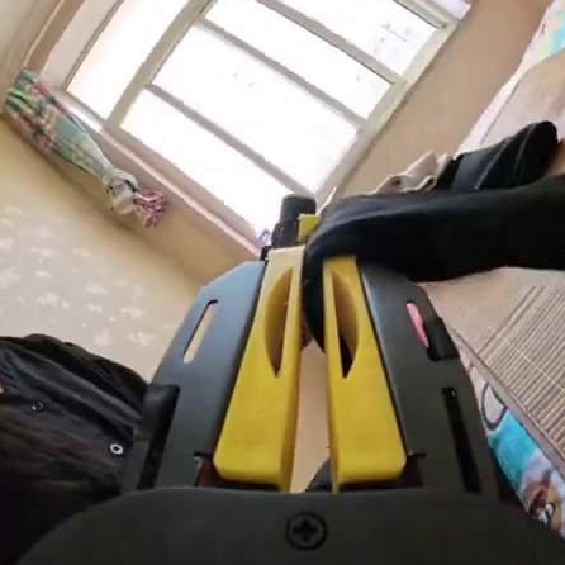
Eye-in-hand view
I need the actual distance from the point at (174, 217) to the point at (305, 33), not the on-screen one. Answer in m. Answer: 1.31 m
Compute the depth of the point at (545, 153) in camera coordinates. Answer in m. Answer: 0.50 m
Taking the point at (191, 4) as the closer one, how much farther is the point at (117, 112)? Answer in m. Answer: 0.28 m
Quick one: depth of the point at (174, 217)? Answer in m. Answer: 2.04 m
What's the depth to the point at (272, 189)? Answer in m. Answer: 1.92 m
